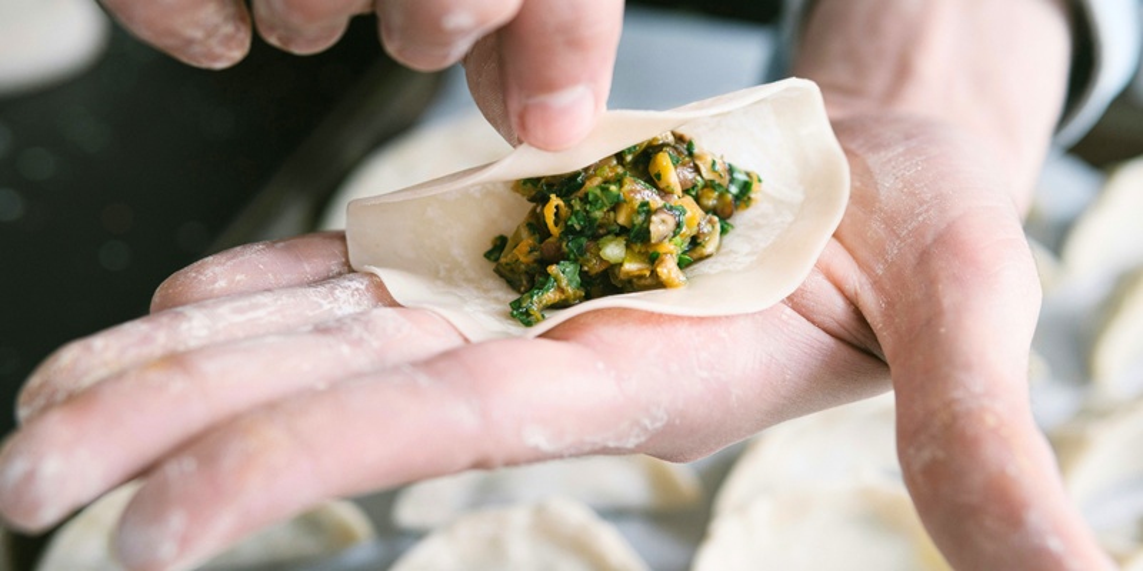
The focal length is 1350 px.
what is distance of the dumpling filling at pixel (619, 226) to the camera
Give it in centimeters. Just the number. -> 23.0
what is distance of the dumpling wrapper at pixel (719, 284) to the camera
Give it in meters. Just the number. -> 0.230
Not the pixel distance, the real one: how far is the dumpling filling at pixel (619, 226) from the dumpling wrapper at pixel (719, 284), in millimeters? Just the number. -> 20
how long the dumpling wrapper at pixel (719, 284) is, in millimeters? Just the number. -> 91
